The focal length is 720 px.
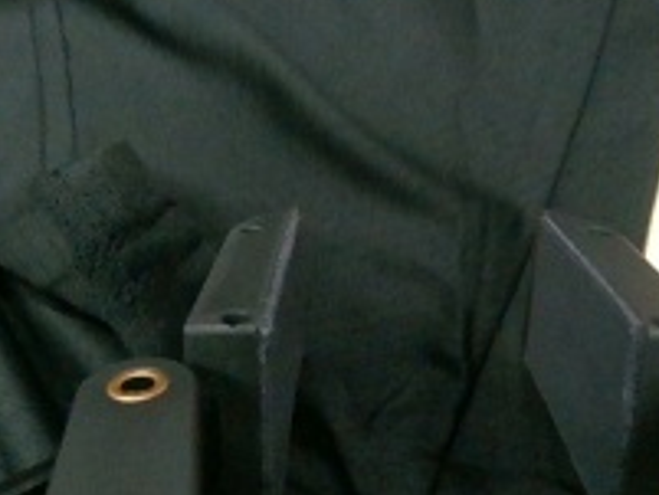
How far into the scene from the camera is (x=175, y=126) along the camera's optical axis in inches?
6.82

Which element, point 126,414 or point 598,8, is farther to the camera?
point 598,8

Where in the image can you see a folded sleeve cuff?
(86, 214)

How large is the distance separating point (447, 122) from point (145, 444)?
0.123 meters

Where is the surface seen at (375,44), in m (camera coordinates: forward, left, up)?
(0.175, -0.011, 0.050)

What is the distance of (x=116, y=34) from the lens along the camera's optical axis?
184mm

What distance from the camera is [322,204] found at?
164 mm

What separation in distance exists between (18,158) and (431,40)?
0.105m

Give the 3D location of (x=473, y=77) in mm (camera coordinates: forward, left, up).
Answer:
(170, -35, 41)

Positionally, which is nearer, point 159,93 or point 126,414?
point 126,414

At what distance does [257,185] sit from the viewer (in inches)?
6.60

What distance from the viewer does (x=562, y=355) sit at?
0.089 metres

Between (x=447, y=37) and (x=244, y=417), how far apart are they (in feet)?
0.416

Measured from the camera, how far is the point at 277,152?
16.9 centimetres

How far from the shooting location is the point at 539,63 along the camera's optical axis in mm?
169

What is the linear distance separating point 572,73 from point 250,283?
0.380 ft

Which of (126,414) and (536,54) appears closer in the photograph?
(126,414)

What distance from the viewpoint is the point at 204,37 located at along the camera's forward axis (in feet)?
0.585

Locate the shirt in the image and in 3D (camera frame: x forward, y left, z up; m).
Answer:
[359,24], at (0.177, -0.007, 0.056)
